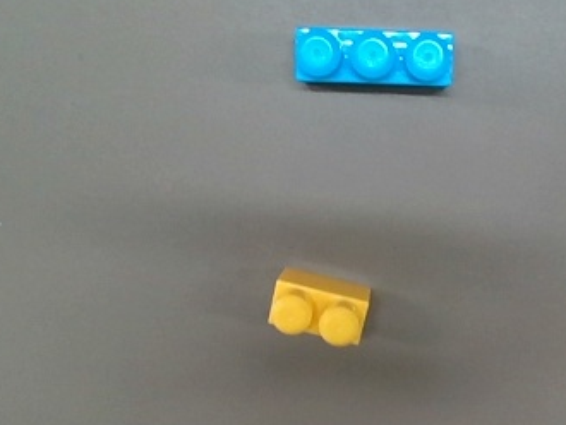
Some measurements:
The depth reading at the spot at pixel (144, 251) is 48.5 cm.
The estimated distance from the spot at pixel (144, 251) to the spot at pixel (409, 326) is 19.4 cm.
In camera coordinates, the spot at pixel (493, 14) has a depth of 42.2 cm.
